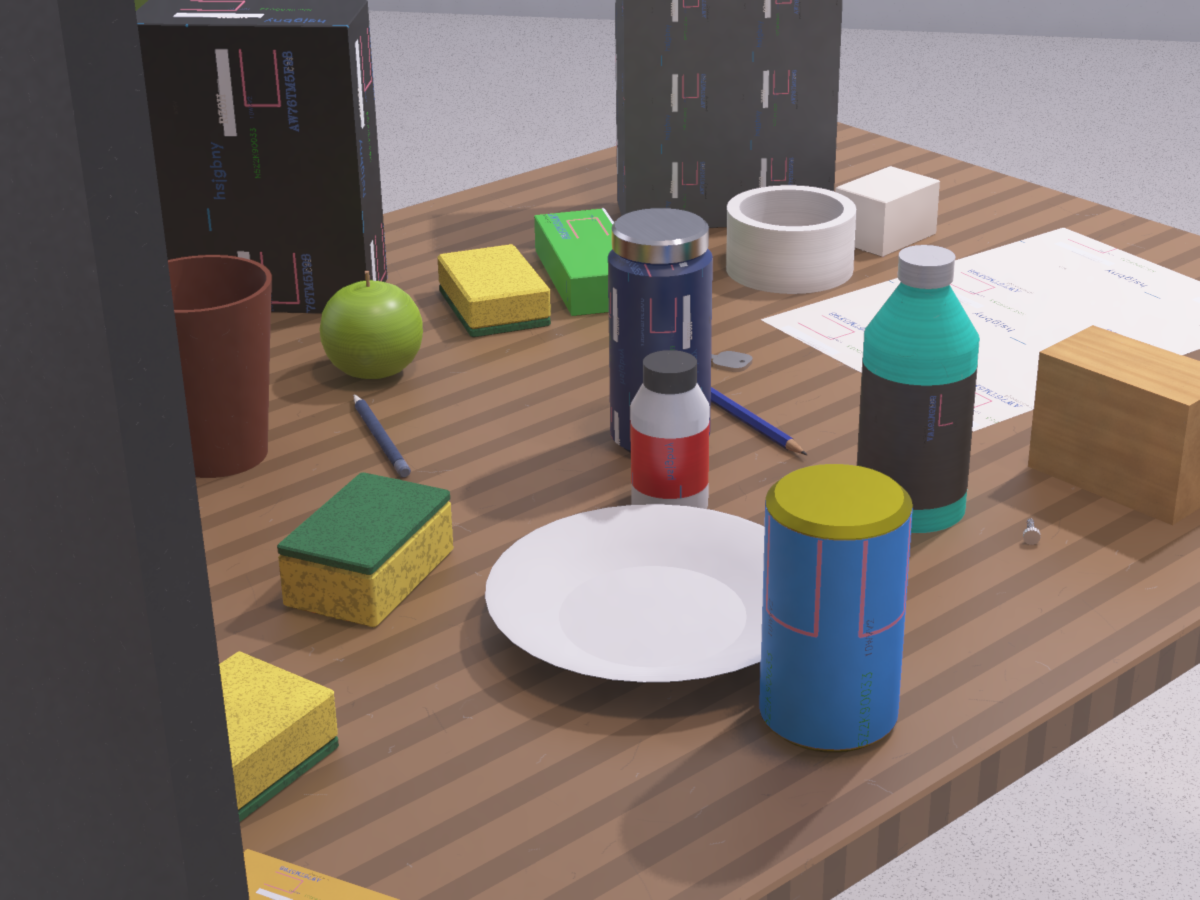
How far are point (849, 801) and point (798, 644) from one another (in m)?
0.074

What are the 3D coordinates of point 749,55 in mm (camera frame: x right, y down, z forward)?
(111, -294, 1437)

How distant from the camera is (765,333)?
132.2 centimetres

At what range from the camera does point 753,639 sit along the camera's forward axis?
3.181 ft

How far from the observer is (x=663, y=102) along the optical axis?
4.750 ft

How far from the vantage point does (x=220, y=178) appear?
1322mm

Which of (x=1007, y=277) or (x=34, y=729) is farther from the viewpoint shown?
(x=1007, y=277)

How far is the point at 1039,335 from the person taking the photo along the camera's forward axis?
131.1 centimetres

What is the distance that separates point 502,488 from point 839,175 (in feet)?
1.936

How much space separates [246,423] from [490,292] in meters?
0.242

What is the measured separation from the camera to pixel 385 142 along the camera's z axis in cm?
385.7

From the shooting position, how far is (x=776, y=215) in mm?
1443

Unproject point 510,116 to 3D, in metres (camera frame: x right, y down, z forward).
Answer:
(-0.185, -0.691, 3.993)

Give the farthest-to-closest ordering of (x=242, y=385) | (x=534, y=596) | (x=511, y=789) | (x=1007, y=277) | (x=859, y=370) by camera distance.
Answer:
1. (x=1007, y=277)
2. (x=859, y=370)
3. (x=242, y=385)
4. (x=534, y=596)
5. (x=511, y=789)

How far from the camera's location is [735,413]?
3.949 feet

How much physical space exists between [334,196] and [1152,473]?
1.896 ft

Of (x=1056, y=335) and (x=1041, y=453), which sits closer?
(x=1041, y=453)
